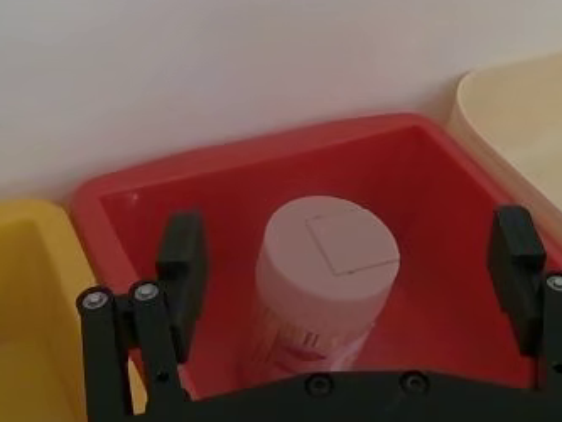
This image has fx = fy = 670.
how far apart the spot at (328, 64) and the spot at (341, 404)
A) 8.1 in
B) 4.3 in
A

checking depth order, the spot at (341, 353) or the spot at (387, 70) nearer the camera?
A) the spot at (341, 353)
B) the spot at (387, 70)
A

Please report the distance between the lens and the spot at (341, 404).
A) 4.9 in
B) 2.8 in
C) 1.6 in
A

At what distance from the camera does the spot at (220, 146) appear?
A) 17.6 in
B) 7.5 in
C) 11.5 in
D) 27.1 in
C

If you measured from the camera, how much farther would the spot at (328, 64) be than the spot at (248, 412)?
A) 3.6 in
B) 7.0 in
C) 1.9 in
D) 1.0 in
B

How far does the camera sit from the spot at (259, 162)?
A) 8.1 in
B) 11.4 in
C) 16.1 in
B

